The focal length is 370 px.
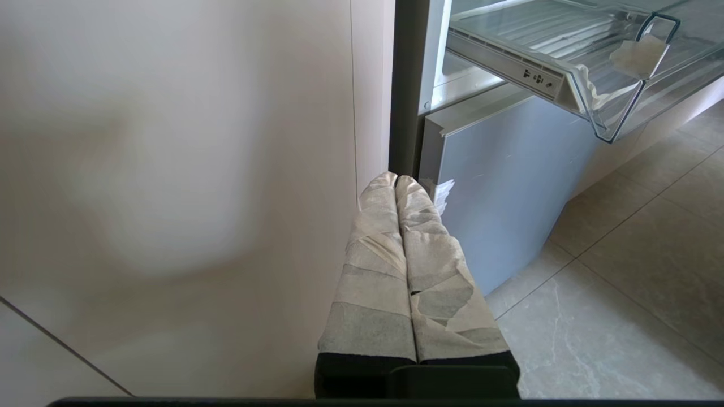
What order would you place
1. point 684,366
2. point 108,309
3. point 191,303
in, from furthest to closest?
1. point 684,366
2. point 191,303
3. point 108,309

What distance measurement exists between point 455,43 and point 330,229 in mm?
363

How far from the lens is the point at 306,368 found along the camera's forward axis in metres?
0.963

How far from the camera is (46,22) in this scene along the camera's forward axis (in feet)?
0.960

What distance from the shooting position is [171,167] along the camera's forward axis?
423 millimetres

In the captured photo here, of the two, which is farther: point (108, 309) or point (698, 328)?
point (698, 328)

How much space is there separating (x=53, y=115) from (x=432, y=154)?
47.0 centimetres

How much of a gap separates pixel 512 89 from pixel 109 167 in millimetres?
605

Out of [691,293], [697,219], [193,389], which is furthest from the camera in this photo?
[697,219]

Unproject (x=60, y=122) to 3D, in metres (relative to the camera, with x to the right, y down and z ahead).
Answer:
(-0.272, -0.074, 0.337)

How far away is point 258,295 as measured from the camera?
2.159ft

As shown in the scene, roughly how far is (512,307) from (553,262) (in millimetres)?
268

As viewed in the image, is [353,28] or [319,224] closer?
[353,28]

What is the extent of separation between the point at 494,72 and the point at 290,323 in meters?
0.605

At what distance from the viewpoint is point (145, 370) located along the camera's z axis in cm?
60.4

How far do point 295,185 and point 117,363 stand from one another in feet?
1.248

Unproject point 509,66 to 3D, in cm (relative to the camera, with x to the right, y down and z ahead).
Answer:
(20.3, -18.9, 51.1)

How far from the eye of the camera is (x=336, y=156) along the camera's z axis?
0.568m

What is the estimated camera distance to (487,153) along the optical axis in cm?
65.5

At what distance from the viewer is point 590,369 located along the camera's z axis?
1.093 metres

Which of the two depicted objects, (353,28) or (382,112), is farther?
(382,112)

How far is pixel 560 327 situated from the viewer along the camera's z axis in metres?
1.186

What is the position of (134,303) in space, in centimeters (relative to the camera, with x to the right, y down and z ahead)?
(-31.0, 13.5, 50.9)
